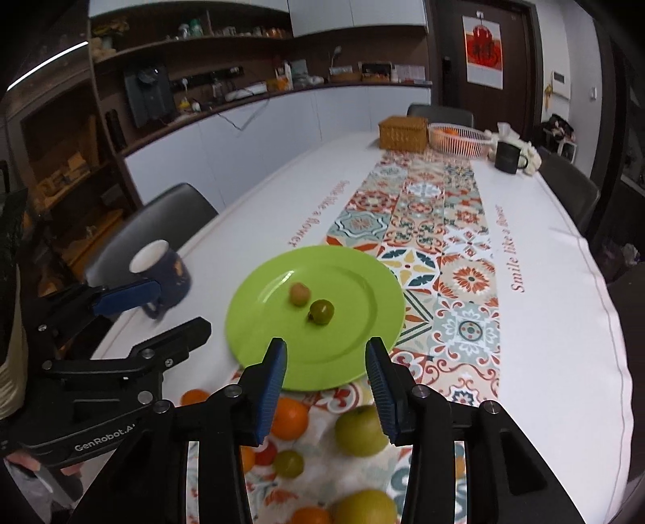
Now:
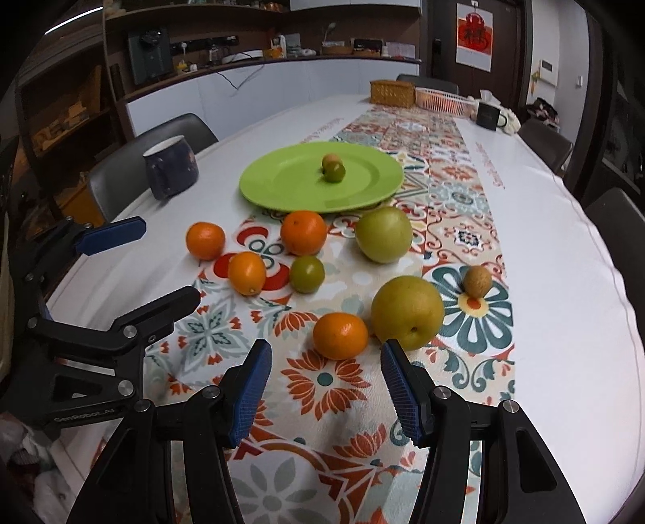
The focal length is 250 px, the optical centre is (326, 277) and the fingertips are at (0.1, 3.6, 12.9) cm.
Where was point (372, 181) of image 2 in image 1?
[370, 319]
